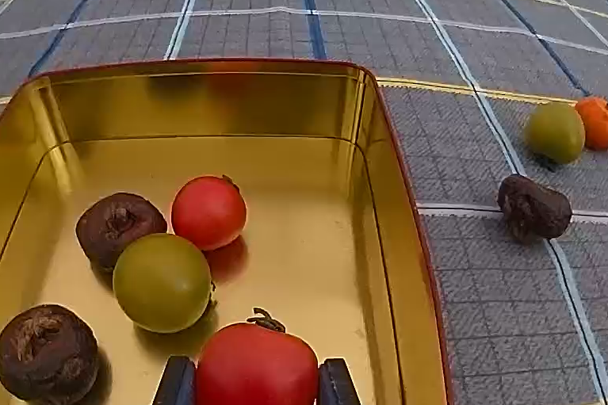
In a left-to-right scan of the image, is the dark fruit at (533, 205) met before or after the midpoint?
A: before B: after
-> B
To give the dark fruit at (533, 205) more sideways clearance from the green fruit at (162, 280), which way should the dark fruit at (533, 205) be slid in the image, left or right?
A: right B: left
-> A
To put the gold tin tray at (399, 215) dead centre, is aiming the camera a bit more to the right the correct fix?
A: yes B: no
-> A
